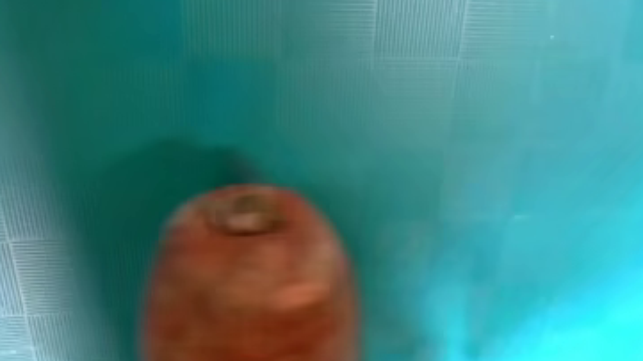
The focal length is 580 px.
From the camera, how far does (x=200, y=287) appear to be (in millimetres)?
68

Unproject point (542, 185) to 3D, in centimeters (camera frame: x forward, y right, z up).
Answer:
(9.2, 3.5, -0.1)

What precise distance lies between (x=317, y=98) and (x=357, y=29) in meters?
0.010

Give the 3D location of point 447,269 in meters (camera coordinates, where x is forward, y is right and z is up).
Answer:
(0.095, 0.021, -0.015)

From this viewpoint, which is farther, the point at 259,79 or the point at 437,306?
the point at 437,306

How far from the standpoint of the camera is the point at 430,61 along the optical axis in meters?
0.080

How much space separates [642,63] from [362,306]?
5.7cm

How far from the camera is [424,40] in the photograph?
0.257ft

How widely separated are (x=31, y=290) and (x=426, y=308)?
0.062 metres

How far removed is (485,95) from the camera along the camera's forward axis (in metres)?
0.083

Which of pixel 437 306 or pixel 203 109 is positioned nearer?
pixel 203 109

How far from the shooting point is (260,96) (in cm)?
7.8

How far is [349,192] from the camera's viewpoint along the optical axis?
0.281 ft

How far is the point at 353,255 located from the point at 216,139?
0.028 meters

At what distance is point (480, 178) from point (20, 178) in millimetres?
65

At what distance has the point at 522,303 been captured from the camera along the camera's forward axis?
101mm

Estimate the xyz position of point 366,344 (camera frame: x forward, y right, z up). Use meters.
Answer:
(0.098, 0.008, -0.028)

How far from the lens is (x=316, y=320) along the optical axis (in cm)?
7.0

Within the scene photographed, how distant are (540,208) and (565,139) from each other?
0.039 feet

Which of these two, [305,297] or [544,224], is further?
[544,224]

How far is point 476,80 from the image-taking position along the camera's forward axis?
8.2 cm
